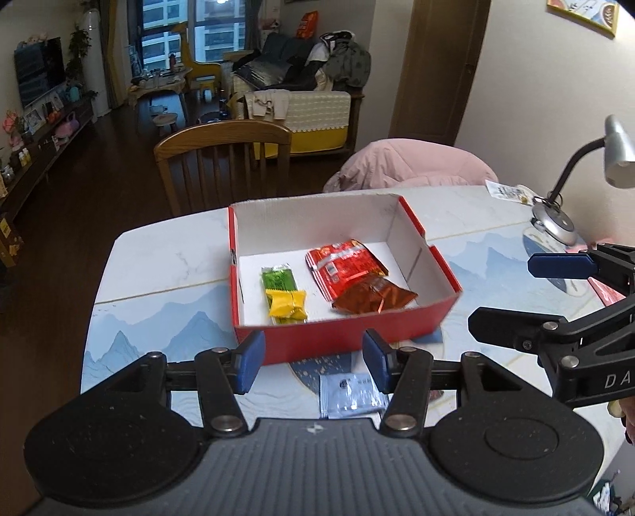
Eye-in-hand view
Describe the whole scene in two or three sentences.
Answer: Black gripper arms reach over a white table with a blue mountain pattern, where an open red and white box holds several colourful packets. A pale blue packet lies outside the box, and a silver desk lamp stands to the right. Behind the table are a wooden chair, a dark floor, a cluttered sofa and a window with buildings outside.
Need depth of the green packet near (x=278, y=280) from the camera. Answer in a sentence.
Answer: The distance between the lens and the green packet near (x=278, y=280) is 439 mm.
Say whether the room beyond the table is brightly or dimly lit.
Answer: Fairly dimly lit.
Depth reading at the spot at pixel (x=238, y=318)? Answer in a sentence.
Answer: The scene depth at the spot at pixel (x=238, y=318) is 300 mm.
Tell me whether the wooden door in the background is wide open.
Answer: No, it looks closed.
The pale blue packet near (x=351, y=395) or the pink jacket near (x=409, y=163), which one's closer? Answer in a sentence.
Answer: When the pink jacket near (x=409, y=163) and the pale blue packet near (x=351, y=395) are compared by distance to the camera, the closer is the pale blue packet.
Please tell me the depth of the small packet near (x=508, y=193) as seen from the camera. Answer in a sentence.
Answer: From the viewpoint of this photo, the small packet near (x=508, y=193) is 742 mm away.
